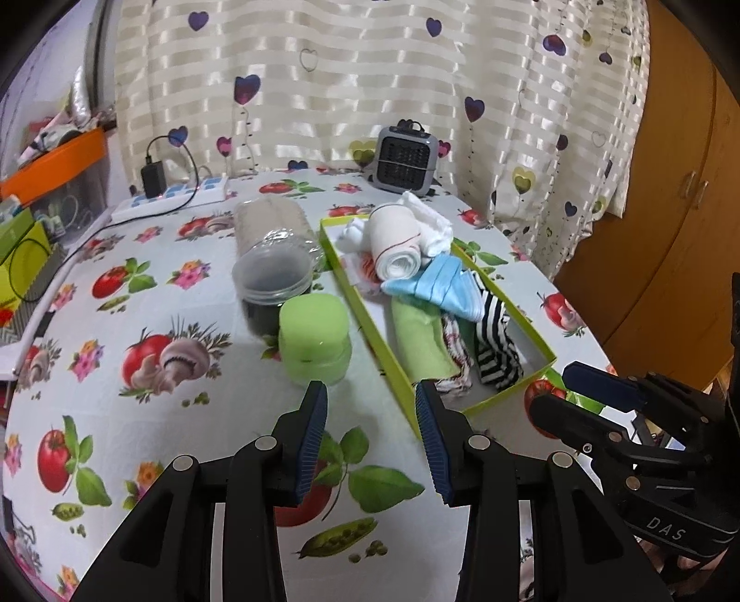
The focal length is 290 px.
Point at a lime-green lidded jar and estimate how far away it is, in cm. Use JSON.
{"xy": [314, 338], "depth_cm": 18.4}
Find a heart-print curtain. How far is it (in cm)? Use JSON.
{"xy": [323, 83], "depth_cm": 43.3}
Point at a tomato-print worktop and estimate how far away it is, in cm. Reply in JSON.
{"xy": [138, 296], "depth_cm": 26.1}
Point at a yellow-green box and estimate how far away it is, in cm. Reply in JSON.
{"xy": [508, 393], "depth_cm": 22.1}
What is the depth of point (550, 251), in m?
0.861
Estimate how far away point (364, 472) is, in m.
0.178
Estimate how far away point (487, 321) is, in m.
0.230
